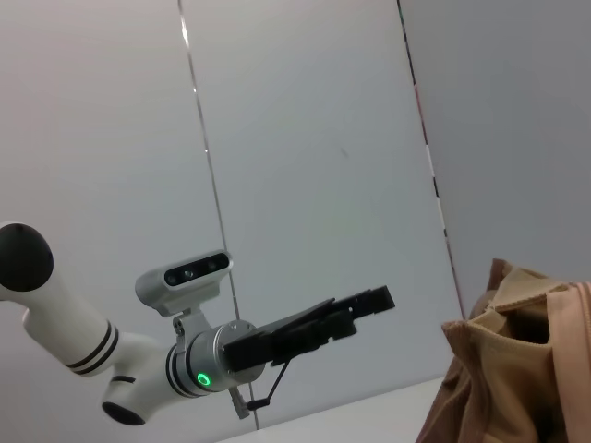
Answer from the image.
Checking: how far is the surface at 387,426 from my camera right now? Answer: About 82.2 centimeters
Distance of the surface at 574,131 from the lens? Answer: About 71.3 centimeters
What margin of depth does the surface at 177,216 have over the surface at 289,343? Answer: About 39.1 centimeters
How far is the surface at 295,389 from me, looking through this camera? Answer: About 92.0 centimeters
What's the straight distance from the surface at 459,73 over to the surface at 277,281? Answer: About 44.8 centimeters
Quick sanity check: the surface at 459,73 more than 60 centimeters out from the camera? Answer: Yes
